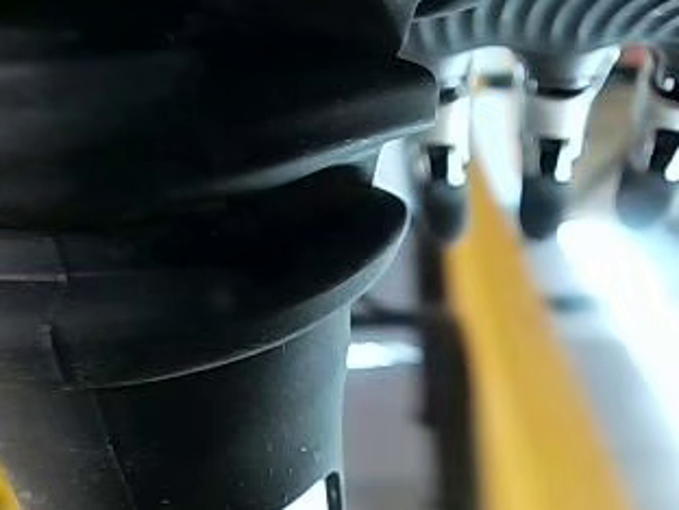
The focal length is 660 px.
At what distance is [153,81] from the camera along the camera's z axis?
0.171 ft

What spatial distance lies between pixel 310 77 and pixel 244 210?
12mm

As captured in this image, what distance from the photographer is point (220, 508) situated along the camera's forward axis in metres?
0.068

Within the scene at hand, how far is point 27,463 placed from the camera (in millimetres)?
66

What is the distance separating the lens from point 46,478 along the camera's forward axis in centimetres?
6.6

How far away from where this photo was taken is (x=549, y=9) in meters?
0.090

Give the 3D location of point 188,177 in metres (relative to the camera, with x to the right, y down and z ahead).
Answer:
(-0.011, -0.006, 0.053)

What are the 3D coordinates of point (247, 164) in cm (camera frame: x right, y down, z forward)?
(-0.7, -0.7, 5.5)

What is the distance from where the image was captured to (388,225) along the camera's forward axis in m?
0.067

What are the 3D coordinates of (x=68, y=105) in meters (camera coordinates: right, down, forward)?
(-0.018, -0.010, 0.051)

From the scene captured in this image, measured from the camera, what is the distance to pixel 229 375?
0.064 metres

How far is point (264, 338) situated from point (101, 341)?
0.012 meters

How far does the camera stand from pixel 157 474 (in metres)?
0.065

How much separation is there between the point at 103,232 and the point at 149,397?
16mm

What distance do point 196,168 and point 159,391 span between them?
2.2 cm

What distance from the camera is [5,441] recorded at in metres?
0.066
